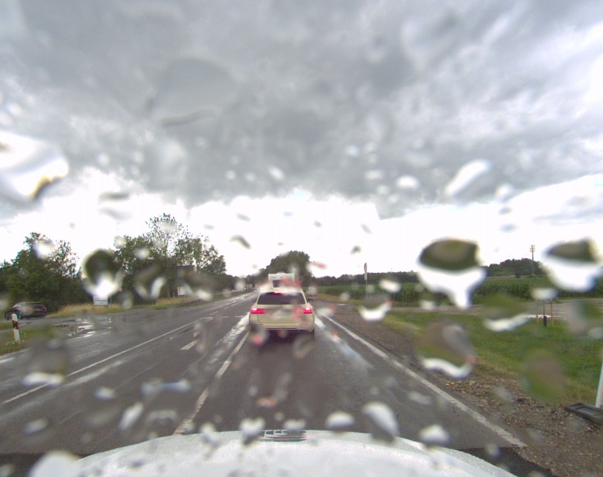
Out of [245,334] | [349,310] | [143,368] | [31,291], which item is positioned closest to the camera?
[143,368]

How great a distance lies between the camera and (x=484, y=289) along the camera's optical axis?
35.4m

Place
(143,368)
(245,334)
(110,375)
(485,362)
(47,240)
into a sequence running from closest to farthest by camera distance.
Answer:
(110,375) → (143,368) → (485,362) → (245,334) → (47,240)

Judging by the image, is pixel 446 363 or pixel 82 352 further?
pixel 82 352

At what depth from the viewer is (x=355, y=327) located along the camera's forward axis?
14171 millimetres

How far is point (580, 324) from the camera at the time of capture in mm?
15976

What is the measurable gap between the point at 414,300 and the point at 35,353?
3004cm

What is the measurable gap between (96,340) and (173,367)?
6.40m

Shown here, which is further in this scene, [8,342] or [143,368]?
[8,342]

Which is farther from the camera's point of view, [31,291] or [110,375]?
[31,291]

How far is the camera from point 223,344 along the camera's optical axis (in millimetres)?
9928

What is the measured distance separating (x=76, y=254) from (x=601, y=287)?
63.6m

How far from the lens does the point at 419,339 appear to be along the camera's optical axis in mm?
10988

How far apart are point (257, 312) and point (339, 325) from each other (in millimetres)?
5255

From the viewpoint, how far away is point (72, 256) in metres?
55.2

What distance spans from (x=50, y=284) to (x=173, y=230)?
17958 mm

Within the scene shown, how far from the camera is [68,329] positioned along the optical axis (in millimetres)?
16872

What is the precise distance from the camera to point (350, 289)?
182 ft

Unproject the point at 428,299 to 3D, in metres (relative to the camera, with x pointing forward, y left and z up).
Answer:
(33.75, -10.63, -5.25)

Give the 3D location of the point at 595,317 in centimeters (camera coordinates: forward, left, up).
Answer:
(1897, -1351, -371)

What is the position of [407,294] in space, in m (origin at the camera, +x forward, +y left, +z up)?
(34.43, -9.09, -4.92)

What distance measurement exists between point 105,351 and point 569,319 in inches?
725

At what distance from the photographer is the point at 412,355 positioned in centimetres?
855
